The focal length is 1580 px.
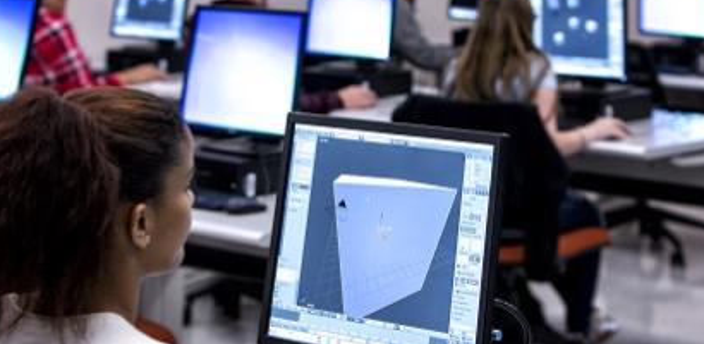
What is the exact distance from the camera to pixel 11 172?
1623mm

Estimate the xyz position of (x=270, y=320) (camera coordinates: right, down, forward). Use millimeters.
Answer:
(-118, 216, 2296)

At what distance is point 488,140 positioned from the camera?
214 centimetres

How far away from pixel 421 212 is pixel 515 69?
241 cm

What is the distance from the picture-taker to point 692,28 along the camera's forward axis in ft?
23.8

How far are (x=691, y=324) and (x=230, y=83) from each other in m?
2.07

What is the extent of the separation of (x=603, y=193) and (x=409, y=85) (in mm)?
919

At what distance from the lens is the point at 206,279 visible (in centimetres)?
578

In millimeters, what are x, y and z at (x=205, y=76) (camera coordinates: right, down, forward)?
(-401, -261, 4331)

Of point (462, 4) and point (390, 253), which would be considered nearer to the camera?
point (390, 253)

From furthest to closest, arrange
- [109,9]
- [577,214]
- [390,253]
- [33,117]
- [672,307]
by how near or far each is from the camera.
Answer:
[109,9], [672,307], [577,214], [390,253], [33,117]

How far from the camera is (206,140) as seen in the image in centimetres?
447

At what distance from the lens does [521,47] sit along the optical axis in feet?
14.9

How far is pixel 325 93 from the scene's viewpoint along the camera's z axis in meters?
5.76

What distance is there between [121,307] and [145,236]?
0.27 ft

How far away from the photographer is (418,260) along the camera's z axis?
7.11 ft

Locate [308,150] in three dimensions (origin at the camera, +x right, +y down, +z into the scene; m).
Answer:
(-0.06, -0.03, 2.28)

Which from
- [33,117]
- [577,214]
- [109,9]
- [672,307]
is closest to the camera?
[33,117]

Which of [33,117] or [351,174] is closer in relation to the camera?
[33,117]

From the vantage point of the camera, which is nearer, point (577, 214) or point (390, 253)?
point (390, 253)

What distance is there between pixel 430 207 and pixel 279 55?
2.06 m

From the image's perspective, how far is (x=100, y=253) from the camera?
1675mm

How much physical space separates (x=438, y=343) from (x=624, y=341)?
3277 mm
